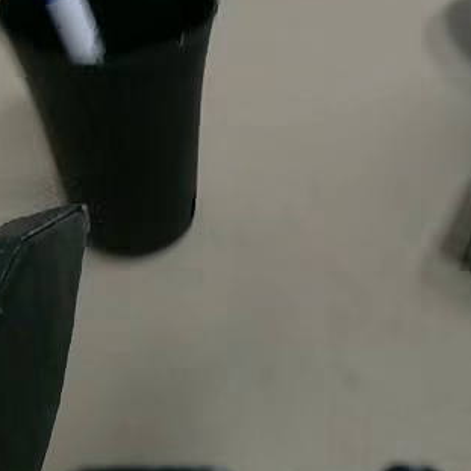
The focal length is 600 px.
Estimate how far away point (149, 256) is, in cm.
26.2
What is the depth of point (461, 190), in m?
0.30
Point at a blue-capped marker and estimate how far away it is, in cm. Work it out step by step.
Position in the image: (67, 5)
Edge pixels: (55, 26), (91, 11)
Apparent span = sqrt((91 - 55)**2 + (26 - 11)**2) = 39 px
Real span ~ 1.6 cm
Depth = focal length * real span / apparent span = 600 * 1.6 / 39 = 24.6 cm
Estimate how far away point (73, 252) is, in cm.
9.8
